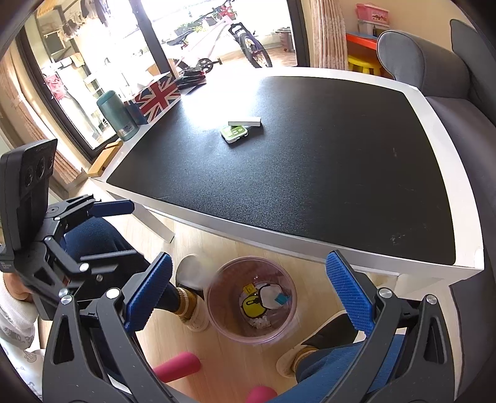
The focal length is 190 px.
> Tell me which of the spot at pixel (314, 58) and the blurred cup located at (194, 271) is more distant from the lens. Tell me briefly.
Looks like the spot at pixel (314, 58).
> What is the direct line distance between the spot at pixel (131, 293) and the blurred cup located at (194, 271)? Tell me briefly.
It's about 60.5 centimetres.
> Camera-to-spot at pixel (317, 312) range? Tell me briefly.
It's roughly 49.4 centimetres from the lens.
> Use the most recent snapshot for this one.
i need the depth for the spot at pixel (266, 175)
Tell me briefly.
24.7 centimetres.
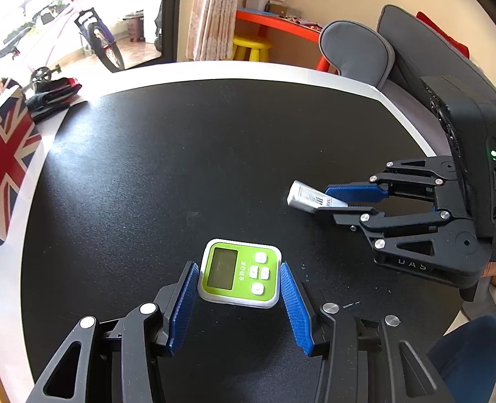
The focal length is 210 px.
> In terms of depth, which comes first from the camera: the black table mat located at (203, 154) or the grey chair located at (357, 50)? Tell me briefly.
The black table mat is nearer.
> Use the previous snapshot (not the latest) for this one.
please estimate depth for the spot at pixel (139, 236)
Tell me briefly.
82.0 centimetres.
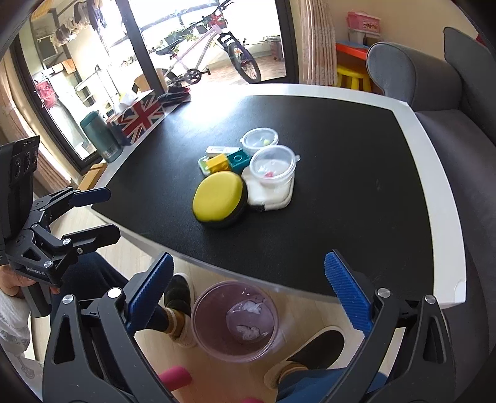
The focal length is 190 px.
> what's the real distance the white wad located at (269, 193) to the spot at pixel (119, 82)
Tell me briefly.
About 326.0 centimetres apart.
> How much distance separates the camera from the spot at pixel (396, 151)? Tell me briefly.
It's 26.1 centimetres away.
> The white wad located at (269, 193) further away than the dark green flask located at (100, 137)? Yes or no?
no
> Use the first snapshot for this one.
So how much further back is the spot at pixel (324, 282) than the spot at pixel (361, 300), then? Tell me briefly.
Estimated 47.6 centimetres.
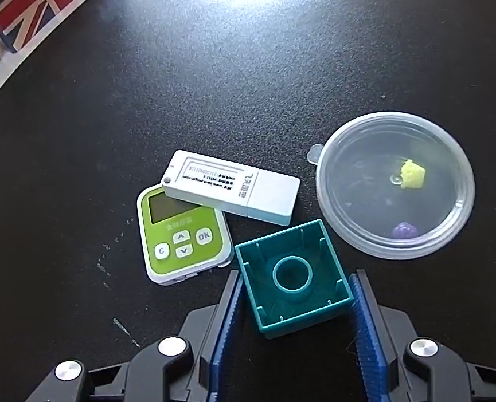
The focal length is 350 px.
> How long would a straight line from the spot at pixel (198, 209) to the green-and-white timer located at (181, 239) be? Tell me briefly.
About 1.5 centimetres apart.
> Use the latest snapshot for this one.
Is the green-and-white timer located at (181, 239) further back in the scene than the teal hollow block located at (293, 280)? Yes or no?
yes
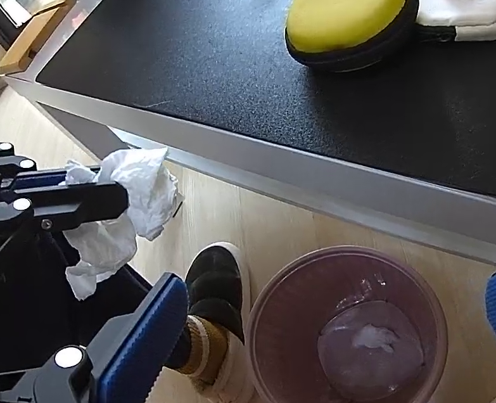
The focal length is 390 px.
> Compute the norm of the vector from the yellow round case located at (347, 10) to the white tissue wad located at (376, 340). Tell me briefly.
Approximately 47.0 centimetres.
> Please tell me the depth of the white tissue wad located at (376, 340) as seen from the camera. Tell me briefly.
About 51.3 centimetres.
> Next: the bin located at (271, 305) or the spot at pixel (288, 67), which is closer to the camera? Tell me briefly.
The spot at pixel (288, 67) is closer.
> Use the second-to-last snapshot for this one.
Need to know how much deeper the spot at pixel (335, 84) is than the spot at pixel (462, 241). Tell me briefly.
Roughly 5.0 centimetres farther from the camera.
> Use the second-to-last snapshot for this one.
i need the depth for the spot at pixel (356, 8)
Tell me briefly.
The camera is 20.3 centimetres from the spot at pixel (356, 8).
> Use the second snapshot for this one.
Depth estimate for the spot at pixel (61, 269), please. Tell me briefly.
Looks like 11.3 centimetres.
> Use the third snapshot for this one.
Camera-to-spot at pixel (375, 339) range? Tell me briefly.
About 4.0 centimetres.
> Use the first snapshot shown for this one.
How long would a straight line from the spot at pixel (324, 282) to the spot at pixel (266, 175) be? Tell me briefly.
I get 47.4 centimetres.
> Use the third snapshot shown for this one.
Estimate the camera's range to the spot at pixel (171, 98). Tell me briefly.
I'd say 54.2 centimetres.
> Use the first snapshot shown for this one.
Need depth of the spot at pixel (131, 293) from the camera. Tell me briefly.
The camera is 6.8 centimetres from the spot at pixel (131, 293).
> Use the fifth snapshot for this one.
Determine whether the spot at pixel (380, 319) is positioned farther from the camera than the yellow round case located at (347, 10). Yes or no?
yes
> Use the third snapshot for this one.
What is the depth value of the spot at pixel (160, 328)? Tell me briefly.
Roughly 40.3 centimetres.
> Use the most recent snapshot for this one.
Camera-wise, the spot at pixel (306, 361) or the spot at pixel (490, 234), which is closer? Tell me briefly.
The closer one is the spot at pixel (490, 234).
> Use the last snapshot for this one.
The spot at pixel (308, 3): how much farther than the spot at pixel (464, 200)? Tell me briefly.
I'd say 4.4 centimetres.
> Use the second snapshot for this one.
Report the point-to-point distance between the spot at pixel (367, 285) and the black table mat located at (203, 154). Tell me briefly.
Straight line: 19.3 centimetres.
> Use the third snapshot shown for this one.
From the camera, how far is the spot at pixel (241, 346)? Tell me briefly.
46.6 centimetres from the camera.
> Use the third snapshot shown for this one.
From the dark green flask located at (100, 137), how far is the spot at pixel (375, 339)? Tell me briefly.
Close to 59.2 centimetres.
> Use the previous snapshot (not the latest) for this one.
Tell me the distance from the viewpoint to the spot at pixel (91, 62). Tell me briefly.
Depth: 24.1 centimetres.
